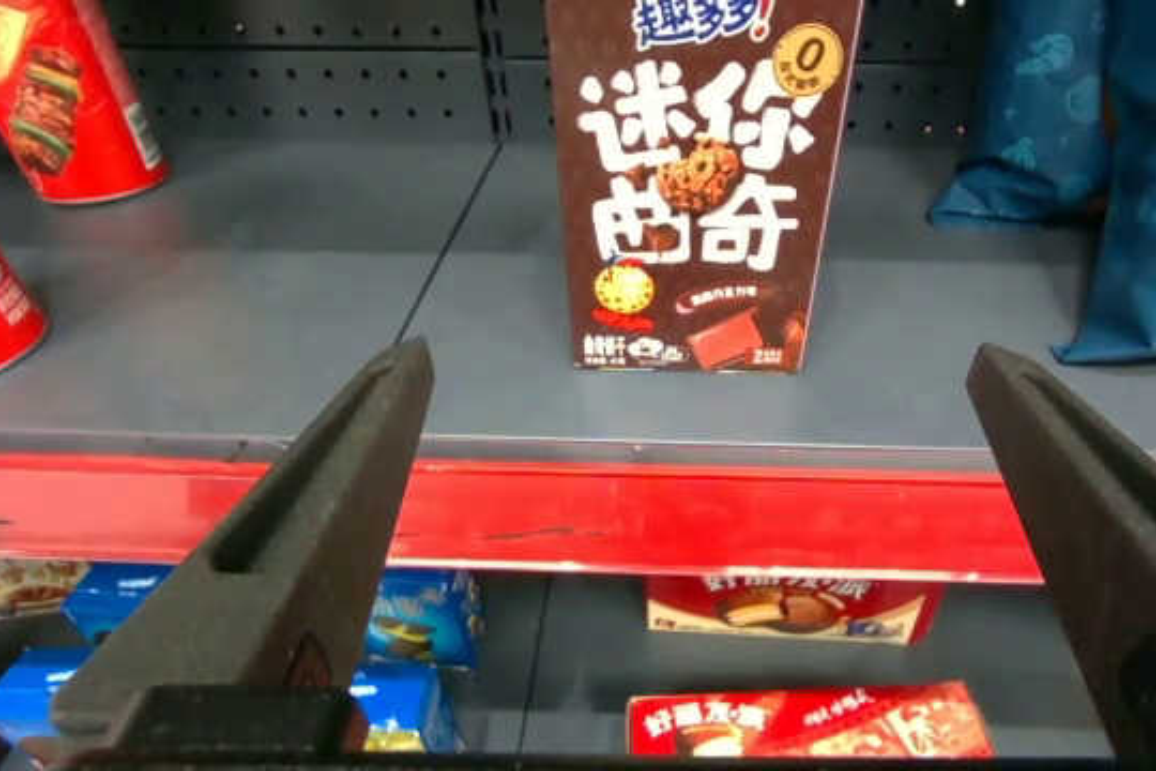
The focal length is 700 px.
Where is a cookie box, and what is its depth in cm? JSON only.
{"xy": [692, 191], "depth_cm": 24.7}
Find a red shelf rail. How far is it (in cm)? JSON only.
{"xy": [681, 525], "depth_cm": 25.4}
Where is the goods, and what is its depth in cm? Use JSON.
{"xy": [756, 611], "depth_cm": 61.8}
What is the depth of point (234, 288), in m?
0.337
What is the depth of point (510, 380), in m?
0.286
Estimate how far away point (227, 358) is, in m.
0.294
